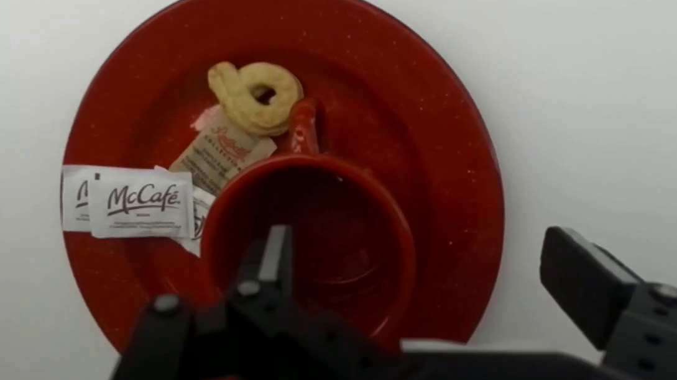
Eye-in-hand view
Query: Is pixel column 285, row 316 farther from the camera than pixel column 352, row 379, or is it the other way around?
Result: pixel column 285, row 316
Query: Assess if pixel column 50, row 299 is at a larger distance from the camera than pixel column 638, row 111. Yes or no?
Result: yes
Query: Give me the direct distance from pixel column 640, row 10 to pixel column 580, row 212.
Result: around 10.6 centimeters
Query: At what distance from the camera does pixel column 640, row 10 appear?
Result: around 23.4 centimeters
